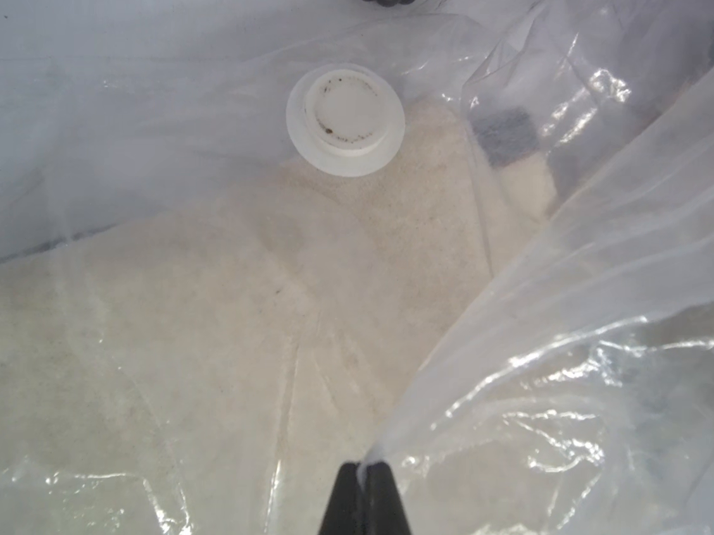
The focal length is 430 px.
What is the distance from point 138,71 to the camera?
28.7 cm

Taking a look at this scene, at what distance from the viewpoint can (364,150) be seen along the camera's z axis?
280 mm

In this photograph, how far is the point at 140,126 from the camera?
0.28 metres

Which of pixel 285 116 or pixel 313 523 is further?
pixel 285 116

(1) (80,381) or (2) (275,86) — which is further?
(2) (275,86)

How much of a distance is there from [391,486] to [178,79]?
0.950ft

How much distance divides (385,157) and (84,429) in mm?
237

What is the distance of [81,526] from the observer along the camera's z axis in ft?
0.81

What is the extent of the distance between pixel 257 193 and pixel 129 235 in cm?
8.2

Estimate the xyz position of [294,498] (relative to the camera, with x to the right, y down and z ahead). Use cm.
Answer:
(-3.5, 12.4, 25.2)

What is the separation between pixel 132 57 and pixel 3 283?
0.513 feet

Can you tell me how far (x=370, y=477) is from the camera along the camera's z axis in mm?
89

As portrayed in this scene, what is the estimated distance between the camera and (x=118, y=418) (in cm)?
25.6

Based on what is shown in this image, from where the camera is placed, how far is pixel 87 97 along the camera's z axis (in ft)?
0.93

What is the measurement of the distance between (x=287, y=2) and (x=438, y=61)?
0.391 feet

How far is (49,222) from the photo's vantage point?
0.883ft

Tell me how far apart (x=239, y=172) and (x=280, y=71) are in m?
0.08

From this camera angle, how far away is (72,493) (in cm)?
25.0

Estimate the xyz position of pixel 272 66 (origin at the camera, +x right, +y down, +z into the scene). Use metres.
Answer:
(-0.060, -0.134, 0.297)

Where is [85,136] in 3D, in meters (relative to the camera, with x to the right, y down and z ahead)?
(-0.176, -0.080, 0.278)

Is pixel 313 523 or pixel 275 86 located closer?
pixel 313 523
